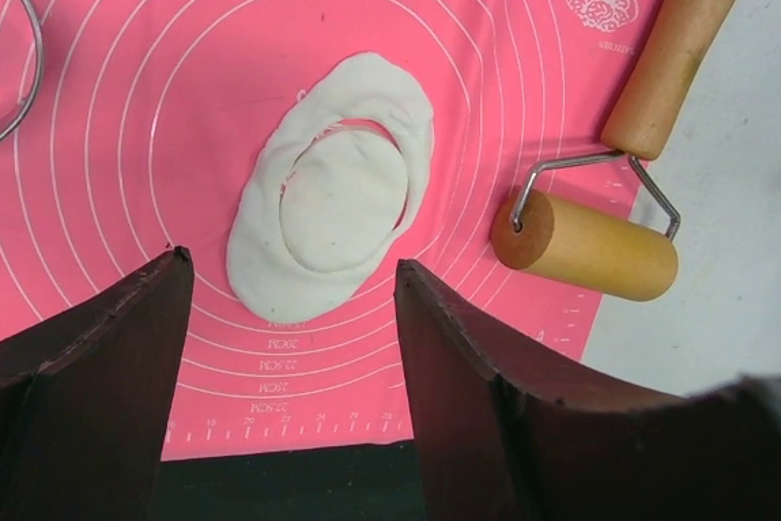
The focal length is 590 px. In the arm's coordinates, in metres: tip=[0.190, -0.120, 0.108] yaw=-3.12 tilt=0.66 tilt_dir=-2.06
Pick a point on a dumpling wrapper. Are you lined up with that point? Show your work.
Dumpling wrapper: at (344, 196)
Where the gripper would land, going straight down: (211, 167)
Error right in the picture ≈ 0.058 m
Error up in the picture ≈ -0.017 m
Picture right, in the arm's axes = (cos(yaw), sin(yaw)) = (cos(-3.12), sin(-3.12)) = (-1.000, -0.022)
Picture up, in the arm's axes = (-sin(yaw), cos(yaw)) = (0.022, -1.000)
Move = error right · picture right + error up · picture up = 0.058 · (-1.000, -0.022) + (-0.017) · (0.022, -1.000) = (-0.058, 0.016) m
Target = tip + move = (0.190, -0.120) + (-0.058, 0.016) = (0.132, -0.104) m
Distance to move = √((-0.058)² + 0.016²) = 0.060 m
Lined up (within 0.02 m)? 0.060 ≥ 0.02, so no
